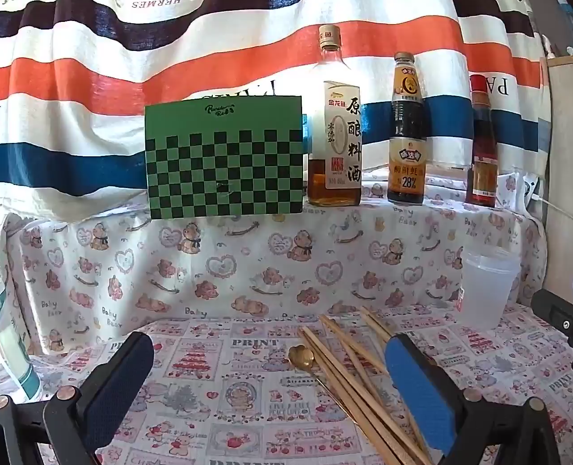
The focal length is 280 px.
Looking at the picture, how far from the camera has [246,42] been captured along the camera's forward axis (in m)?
0.339

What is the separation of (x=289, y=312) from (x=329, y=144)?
0.223 m

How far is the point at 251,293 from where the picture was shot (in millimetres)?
342

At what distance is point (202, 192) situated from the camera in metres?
0.288

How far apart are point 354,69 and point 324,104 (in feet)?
0.376

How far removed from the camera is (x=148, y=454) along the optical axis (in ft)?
0.440

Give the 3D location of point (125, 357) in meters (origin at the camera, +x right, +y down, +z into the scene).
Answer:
(-0.054, 0.041, 0.074)

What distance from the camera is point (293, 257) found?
331mm

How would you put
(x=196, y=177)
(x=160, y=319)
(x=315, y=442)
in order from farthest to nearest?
(x=160, y=319) → (x=196, y=177) → (x=315, y=442)

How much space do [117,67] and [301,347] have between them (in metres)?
0.463

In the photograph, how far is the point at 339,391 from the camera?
0.716 ft

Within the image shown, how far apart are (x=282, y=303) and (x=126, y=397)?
0.953ft

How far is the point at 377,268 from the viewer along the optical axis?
1.175 ft

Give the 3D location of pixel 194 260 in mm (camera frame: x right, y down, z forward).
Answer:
(-111, 33, 317)

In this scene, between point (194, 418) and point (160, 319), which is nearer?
point (194, 418)

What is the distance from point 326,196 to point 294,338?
180 mm

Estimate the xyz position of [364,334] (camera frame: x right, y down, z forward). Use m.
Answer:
(0.099, 0.124, 0.315)

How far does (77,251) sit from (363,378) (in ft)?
1.280

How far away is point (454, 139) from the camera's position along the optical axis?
338 mm

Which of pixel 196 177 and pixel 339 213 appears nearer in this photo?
pixel 196 177

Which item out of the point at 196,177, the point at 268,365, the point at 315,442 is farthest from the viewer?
the point at 196,177

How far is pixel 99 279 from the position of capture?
316mm

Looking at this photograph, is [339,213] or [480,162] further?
[480,162]
